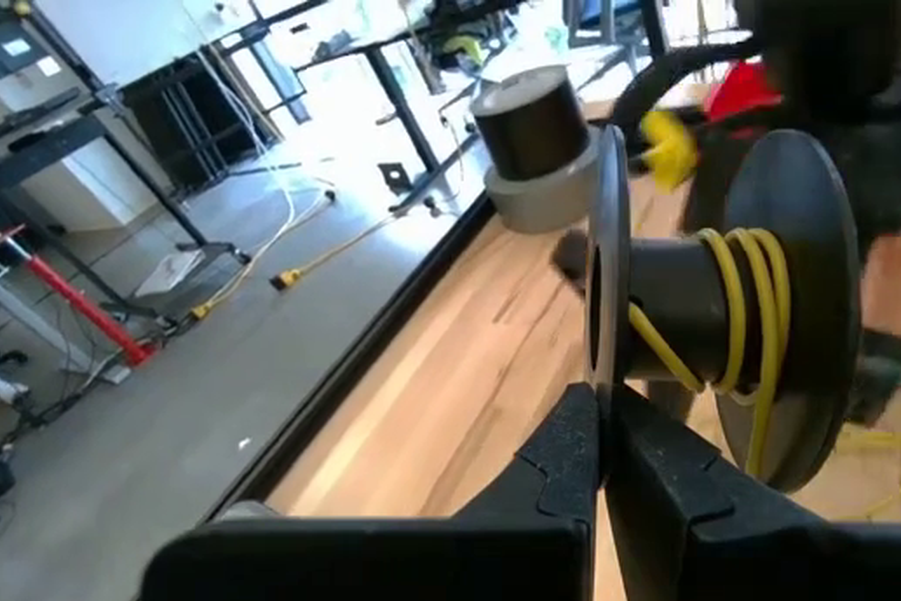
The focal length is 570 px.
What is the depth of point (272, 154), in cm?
388.5
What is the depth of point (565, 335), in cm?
44.7
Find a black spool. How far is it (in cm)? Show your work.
Position in the image: (527, 114)
Endpoints: (484, 144), (579, 104)
Span in pixels = sqrt((579 - 484)**2 + (144 - 104)**2) = 103 px
Physical span ~ 10.0 cm
Distance from the camera = focal length * physical span / span in pixels = 570 * 10.0 / 103 = 55.3 cm
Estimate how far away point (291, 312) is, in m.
2.352
